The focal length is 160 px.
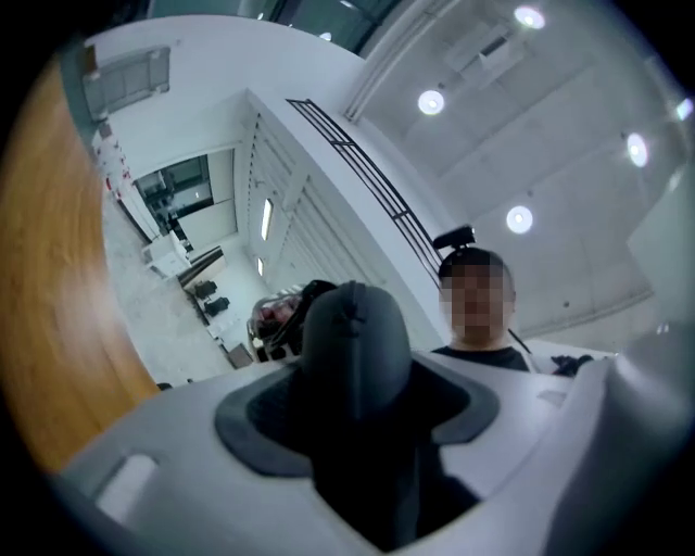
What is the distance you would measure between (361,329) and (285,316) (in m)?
0.092

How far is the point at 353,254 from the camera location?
6.919 ft

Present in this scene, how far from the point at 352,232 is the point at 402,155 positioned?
8.081ft

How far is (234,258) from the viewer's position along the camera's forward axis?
14.147 feet

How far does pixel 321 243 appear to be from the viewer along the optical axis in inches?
95.14

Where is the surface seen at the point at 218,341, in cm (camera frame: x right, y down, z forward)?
(-349.9, 169.6, 332.7)

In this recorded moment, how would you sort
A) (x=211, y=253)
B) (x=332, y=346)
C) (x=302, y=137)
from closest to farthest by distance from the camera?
(x=332, y=346) → (x=302, y=137) → (x=211, y=253)

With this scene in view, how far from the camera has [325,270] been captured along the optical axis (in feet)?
8.977

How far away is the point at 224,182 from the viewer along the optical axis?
285.9cm

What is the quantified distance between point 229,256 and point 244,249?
1.720 feet

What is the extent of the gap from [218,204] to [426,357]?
494.5cm

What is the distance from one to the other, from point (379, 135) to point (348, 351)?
13.558ft

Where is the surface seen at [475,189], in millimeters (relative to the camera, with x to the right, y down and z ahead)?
(2315, -1669, 2538)

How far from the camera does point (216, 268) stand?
4.005 meters

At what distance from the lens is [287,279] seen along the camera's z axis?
3.831m

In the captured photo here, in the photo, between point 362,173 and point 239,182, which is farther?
point 239,182

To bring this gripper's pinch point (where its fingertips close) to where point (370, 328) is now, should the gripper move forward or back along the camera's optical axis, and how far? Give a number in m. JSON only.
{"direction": "back", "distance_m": 0.026}

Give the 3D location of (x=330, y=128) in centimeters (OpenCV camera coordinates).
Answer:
(-38.8, -232.6, 206.1)

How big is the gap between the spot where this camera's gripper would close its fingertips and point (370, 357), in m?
0.034

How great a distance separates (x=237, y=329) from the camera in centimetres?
371.9

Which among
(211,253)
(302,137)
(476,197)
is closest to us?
(302,137)

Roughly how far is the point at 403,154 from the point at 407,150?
0.131 meters

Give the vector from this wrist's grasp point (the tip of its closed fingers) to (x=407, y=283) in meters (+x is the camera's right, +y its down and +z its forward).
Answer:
(0.542, 0.034, 1.558)

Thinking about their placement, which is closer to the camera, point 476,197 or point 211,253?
point 476,197

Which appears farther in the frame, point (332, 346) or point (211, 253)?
point (211, 253)

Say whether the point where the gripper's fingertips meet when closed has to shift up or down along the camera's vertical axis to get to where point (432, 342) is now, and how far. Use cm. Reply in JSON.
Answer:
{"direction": "down", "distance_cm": 78.2}

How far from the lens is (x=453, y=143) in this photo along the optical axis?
230.8cm
